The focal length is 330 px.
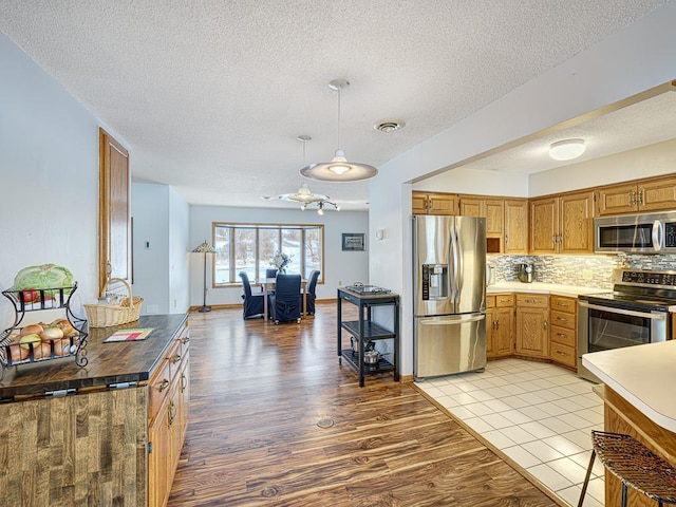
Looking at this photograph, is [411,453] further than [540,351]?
No

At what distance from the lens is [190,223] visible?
7.64 m

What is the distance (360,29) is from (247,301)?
18.9 ft

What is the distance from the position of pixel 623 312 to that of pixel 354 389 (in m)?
2.69

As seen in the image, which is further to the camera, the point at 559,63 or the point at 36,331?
the point at 559,63

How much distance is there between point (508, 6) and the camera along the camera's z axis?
4.52 ft

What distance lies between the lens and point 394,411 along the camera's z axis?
2.89m

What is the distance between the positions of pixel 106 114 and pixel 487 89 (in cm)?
275

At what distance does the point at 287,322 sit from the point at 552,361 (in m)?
4.35

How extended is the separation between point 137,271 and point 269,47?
14.5 ft

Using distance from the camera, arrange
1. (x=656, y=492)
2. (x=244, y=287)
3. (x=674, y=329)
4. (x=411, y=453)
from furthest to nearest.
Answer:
(x=244, y=287) → (x=674, y=329) → (x=411, y=453) → (x=656, y=492)

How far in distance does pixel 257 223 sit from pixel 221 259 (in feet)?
4.00

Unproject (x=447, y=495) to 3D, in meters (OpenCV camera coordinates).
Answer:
(0.63, 1.40, 1.89)

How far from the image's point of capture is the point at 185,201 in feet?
22.3

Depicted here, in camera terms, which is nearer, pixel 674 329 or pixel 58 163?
pixel 58 163

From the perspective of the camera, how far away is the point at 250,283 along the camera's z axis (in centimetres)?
707

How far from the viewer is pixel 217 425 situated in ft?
8.72

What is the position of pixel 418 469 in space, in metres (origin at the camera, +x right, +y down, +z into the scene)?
(0.52, 1.40, 2.12)

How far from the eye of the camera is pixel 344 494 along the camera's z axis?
1898 mm

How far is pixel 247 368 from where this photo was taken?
394 cm

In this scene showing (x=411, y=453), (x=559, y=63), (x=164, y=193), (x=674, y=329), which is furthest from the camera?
(x=164, y=193)

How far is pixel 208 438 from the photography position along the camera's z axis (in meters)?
2.46

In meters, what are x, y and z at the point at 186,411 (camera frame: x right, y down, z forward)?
(-1.09, 1.13, 2.35)
